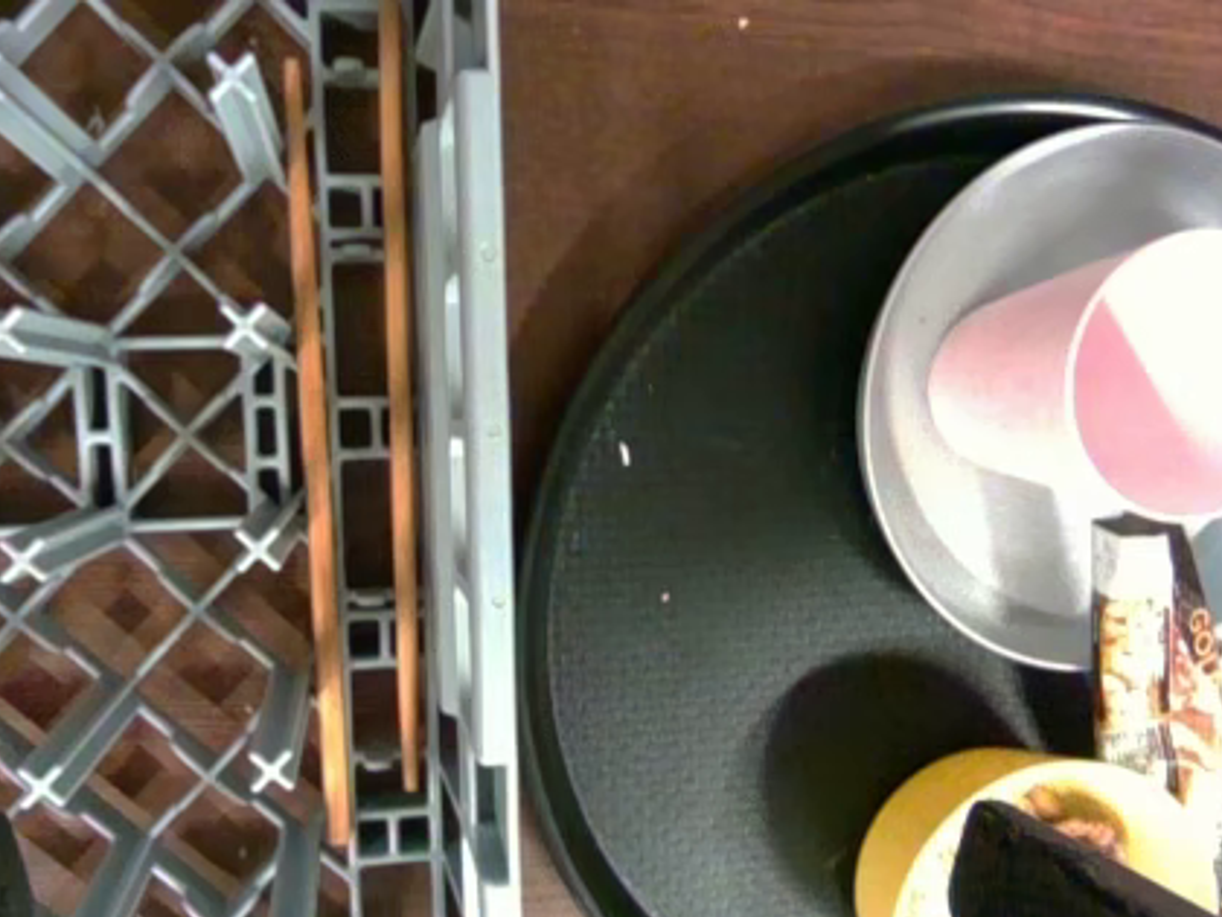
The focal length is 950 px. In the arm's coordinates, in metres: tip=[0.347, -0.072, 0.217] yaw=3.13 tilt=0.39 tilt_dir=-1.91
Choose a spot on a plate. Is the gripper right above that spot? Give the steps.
Plate: at (1107, 187)
Going straight down, the gripper lands at: (406, 574)
Offset right in the picture ≈ 0.241 m
Offset up in the picture ≈ 0.134 m
Picture right, in the arm's axes = (cos(yaw), sin(yaw)) = (cos(3.13), sin(3.13)) = (-1.000, 0.012)
Picture up, in the arm's axes = (-sin(yaw), cos(yaw)) = (-0.012, -1.000)
Move = offset right · picture right + offset up · picture up = 0.241 · (-1.000, 0.012) + 0.134 · (-0.012, -1.000) = (-0.243, -0.131) m
Goal = tip + move = (0.347, -0.072) + (-0.243, -0.131) = (0.104, -0.203) m
Distance to move = √((-0.243)² + (-0.131)²) = 0.276 m
Lined up (within 0.02 m)? 0.276 ≥ 0.02, so no
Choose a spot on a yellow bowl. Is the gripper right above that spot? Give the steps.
Yellow bowl: at (970, 775)
Going straight down, the gripper lands at: (406, 574)
Offset right in the picture ≈ 0.197 m
Offset up in the picture ≈ -0.072 m
Picture right, in the arm's axes = (cos(yaw), sin(yaw)) = (cos(3.13), sin(3.13)) = (-1.000, 0.012)
Picture up, in the arm's axes = (-sin(yaw), cos(yaw)) = (-0.012, -1.000)
Move = offset right · picture right + offset up · picture up = 0.197 · (-1.000, 0.012) + (-0.072) · (-0.012, -1.000) = (-0.196, 0.074) m
Goal = tip + move = (0.347, -0.072) + (-0.196, 0.074) = (0.151, 0.002) m
Distance to move = √((-0.196)² + 0.074²) = 0.210 m
Lined up (within 0.02 m)? 0.210 ≥ 0.02, so no
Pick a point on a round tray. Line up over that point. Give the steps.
Round tray: at (757, 682)
Going straight down, the gripper lands at: (406, 574)
Offset right in the picture ≈ 0.127 m
Offset up in the picture ≈ -0.043 m
Picture right, in the arm's axes = (cos(yaw), sin(yaw)) = (cos(3.13), sin(3.13)) = (-1.000, 0.012)
Picture up, in the arm's axes = (-sin(yaw), cos(yaw)) = (-0.012, -1.000)
Move = offset right · picture right + offset up · picture up = 0.127 · (-1.000, 0.012) + (-0.043) · (-0.012, -1.000) = (-0.126, 0.045) m
Goal = tip + move = (0.347, -0.072) + (-0.126, 0.045) = (0.221, -0.027) m
Distance to move = √((-0.126)² + 0.045²) = 0.134 m
Lined up before the move (within 0.02 m)? 0.134 ≥ 0.02, so no
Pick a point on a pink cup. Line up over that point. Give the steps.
Pink cup: at (1130, 379)
Going straight down, the gripper lands at: (406, 574)
Offset right in the picture ≈ 0.200 m
Offset up in the picture ≈ 0.062 m
Picture right, in the arm's axes = (cos(yaw), sin(yaw)) = (cos(3.13), sin(3.13)) = (-1.000, 0.012)
Picture up, in the arm's axes = (-sin(yaw), cos(yaw)) = (-0.012, -1.000)
Move = offset right · picture right + offset up · picture up = 0.200 · (-1.000, 0.012) + 0.062 · (-0.012, -1.000) = (-0.201, -0.060) m
Goal = tip + move = (0.347, -0.072) + (-0.201, -0.060) = (0.146, -0.132) m
Distance to move = √((-0.201)² + (-0.060)²) = 0.210 m
Lined up before the move (within 0.02 m)? 0.210 ≥ 0.02, so no
